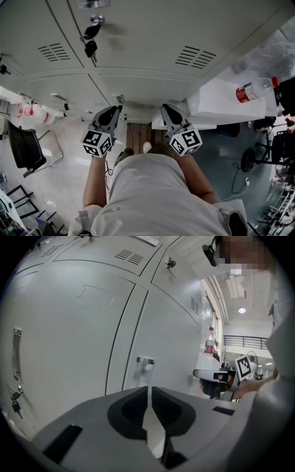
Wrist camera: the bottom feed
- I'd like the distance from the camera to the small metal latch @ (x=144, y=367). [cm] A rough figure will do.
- About 14 cm from the camera.
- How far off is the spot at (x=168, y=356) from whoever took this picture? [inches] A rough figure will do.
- Around 7 in.
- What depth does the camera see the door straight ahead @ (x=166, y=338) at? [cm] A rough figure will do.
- Roughly 16 cm.
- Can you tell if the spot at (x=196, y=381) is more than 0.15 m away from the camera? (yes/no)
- yes
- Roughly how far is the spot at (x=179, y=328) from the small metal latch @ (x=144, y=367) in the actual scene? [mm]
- About 148 mm apart.
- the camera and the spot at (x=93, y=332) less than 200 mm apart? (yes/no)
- yes
